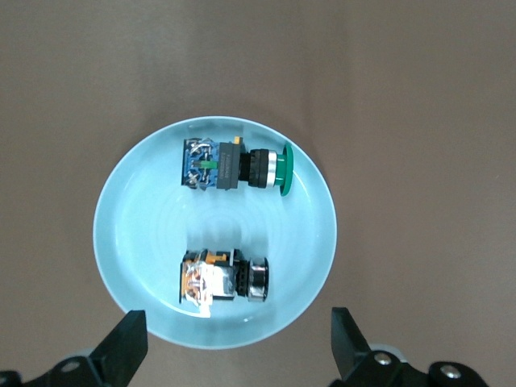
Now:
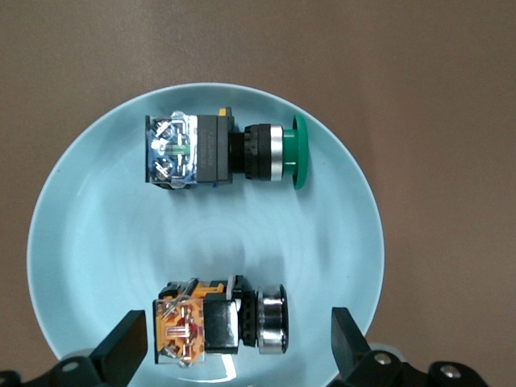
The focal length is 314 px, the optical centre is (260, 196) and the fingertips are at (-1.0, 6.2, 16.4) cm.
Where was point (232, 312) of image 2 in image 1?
[232, 274]
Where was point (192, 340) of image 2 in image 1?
[204, 290]
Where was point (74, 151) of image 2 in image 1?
[128, 157]
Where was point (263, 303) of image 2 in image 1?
[253, 269]
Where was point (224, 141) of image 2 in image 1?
[237, 162]
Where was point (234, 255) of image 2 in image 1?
[233, 235]
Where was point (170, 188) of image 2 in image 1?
[195, 188]
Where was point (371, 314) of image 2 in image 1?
[323, 281]
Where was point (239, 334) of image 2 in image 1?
[236, 288]
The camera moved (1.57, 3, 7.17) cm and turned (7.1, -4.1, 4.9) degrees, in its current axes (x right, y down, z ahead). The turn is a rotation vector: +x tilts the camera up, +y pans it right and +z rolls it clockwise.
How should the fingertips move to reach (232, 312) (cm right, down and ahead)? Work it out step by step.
In image 1: (232, 274)
Lens distortion: small
Without the rotation = (232, 274) rotated by (-7.1, 4.1, -4.9) degrees = (263, 318)
Shift in x = 263 - 232 = 31 px
Pixels from centre = 263 - 260 = 3 px
Depth = (focal length × move right - pixels from centre × move ahead) / shift = (314 × 1.57 - 3 × 7.17) / 31 = (492.98 - 21.51) / 31 = 471.47 / 31 = 15.2 cm
Right of the camera = (x - centre x) × depth / focal length = (232 - 260) × 15.2 / 314 = -1.4 cm
Down from the camera = (y - centre y) × depth / focal length = (312 - 196) × 15.2 / 314 = 5.6 cm
Offset = (right, down, depth) - fingertips = (-1.4, 5.6, 15.2) - (-1.0, 6.2, 16.4) = (-0.4, -0.6, -1.2) cm
Between the fingers? yes
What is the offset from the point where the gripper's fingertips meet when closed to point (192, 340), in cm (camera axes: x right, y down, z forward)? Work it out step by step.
In image 1: (204, 290)
Lens distortion: small
Without the rotation = (204, 290) rotated by (-7.1, 4.1, -4.9) degrees = (235, 337)
Shift in x = 235 - 192 = 43 px
Pixels from centre = 235 - 260 = -25 px
Depth = (focal length × move right - pixels from centre × move ahead) / shift = (314 × 1.57 - (-25) × 7.17) / 43 = (492.98 - (-179.25)) / 43 = 672.23 / 43 = 15.6 cm
Right of the camera = (x - centre x) × depth / focal length = (192 - 260) × 15.6 / 314 = -3.4 cm
Down from the camera = (y - centre y) × depth / focal length = (340 - 196) × 15.6 / 314 = 7.2 cm
Offset = (right, down, depth) - fingertips = (-3.4, 7.2, 15.6) - (-1.0, 6.2, 16.4) = (-2.4, 1.0, -0.8) cm
Between the fingers? maybe
